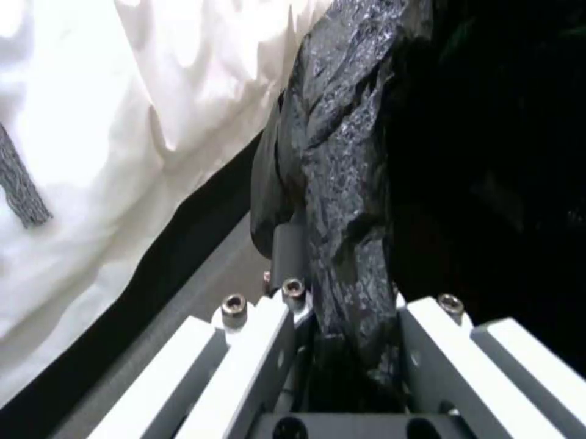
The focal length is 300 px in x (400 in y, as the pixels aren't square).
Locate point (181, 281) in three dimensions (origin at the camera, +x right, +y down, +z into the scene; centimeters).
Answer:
(-13.6, 5.7, 36.5)

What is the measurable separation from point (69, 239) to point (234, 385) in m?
0.211

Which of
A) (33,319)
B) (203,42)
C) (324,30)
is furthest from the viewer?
(203,42)

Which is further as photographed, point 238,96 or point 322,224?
point 238,96

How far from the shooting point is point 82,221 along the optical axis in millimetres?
221

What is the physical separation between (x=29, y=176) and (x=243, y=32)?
0.239 m

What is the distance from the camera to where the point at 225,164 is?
0.395m

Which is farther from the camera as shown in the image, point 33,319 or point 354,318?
point 33,319

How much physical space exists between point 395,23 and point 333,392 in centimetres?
9.5

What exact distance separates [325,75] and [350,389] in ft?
0.258

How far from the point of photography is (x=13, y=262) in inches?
7.45

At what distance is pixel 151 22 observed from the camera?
258 mm

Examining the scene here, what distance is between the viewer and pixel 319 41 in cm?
11.1

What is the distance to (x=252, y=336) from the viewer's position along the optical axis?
79 millimetres

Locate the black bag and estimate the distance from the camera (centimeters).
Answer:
(342,201), 9.2 centimeters

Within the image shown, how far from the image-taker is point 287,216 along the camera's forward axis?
0.432 ft

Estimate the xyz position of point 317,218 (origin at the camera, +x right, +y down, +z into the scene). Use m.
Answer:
(0.008, 0.000, 0.096)

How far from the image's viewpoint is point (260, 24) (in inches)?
14.56
